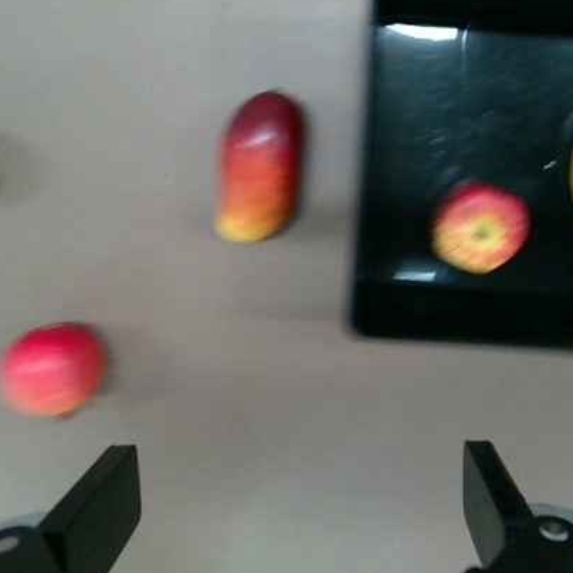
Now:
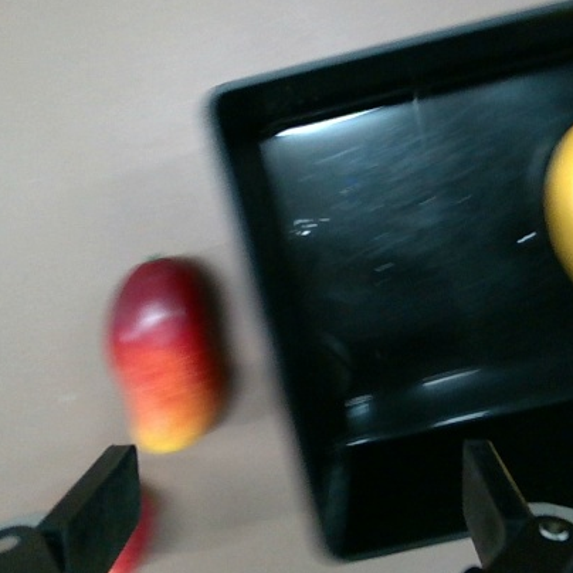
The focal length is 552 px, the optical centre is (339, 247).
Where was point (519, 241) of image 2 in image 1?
[544, 167]
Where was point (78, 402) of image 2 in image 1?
[172, 188]
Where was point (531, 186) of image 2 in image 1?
[566, 126]
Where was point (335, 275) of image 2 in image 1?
[399, 149]
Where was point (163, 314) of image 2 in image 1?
[273, 134]
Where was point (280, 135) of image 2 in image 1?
[392, 26]
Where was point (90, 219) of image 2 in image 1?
[225, 46]
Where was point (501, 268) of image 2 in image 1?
[523, 182]
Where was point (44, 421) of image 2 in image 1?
[141, 195]
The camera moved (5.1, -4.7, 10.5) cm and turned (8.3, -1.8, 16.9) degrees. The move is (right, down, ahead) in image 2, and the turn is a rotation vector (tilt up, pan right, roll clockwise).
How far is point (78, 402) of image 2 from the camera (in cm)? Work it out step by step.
In image 1: (172, 188)
Lens distortion: small
With the camera's turn undone = (172, 188) rotated by (-8.3, 1.8, -16.9) degrees = (192, 315)
Parallax in x = 192 - 78 = 114 px
Pixels from centre = 192 - 339 = -147 px
Depth = (focal length * move right - pixels from centre * move ahead) / parallax = (552 * 5.1 - (-147) * 10.5) / 114 = (2815.2 - (-1543.5)) / 114 = 4358.7 / 114 = 38.2 cm
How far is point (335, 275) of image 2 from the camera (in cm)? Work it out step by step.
In image 1: (399, 149)
Lens distortion: small
With the camera's turn undone = (399, 149) rotated by (-8.3, 1.8, -16.9) degrees = (396, 213)
Parallax in y = 213 - 275 = -62 px
Pixels from centre = 213 - 247 = -34 px
Depth = (focal length * move down - pixels from centre * move ahead) / parallax = (552 * (-4.7) - (-34) * 10.5) / (-62) = (-2594.4 - (-357)) / (-62) = -2237.4 / (-62) = 36.1 cm
